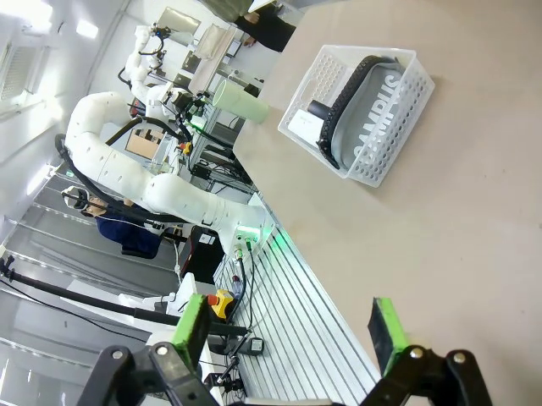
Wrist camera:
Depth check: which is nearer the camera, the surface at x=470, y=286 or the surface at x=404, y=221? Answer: surface at x=470, y=286
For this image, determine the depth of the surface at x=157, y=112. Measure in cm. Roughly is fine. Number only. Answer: 115
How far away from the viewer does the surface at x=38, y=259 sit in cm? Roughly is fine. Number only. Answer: 258
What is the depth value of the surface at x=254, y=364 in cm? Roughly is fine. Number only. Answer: 80
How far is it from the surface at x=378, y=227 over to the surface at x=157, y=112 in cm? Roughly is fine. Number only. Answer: 104
